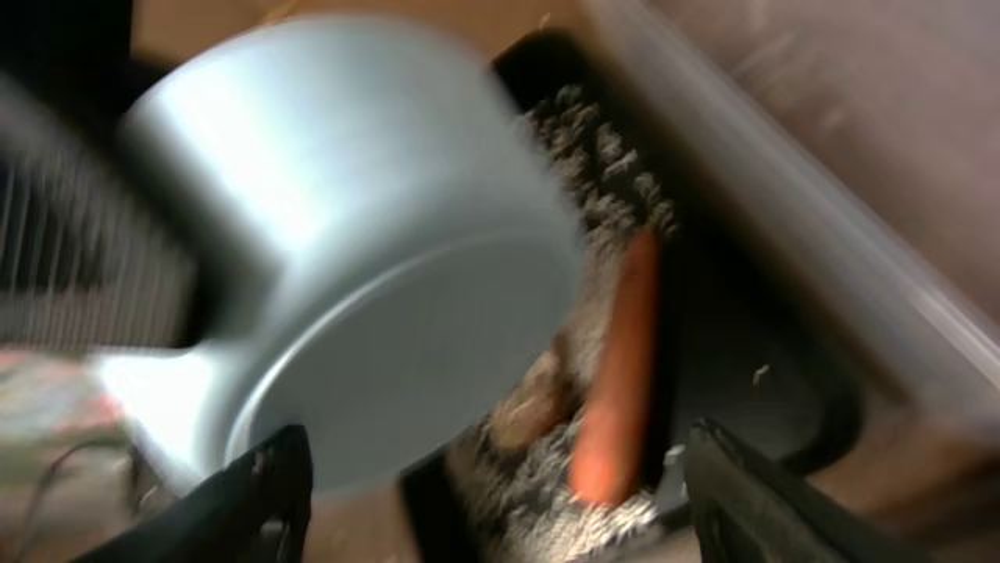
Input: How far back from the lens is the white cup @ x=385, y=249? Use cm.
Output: 7.9cm
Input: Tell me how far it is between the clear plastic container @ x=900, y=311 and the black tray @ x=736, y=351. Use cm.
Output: 6.3cm
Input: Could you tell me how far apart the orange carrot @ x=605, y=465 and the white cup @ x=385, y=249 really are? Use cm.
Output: 16.7cm
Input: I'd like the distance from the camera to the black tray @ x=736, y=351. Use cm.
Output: 22.6cm
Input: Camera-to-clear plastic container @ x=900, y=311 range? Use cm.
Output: 20.2cm
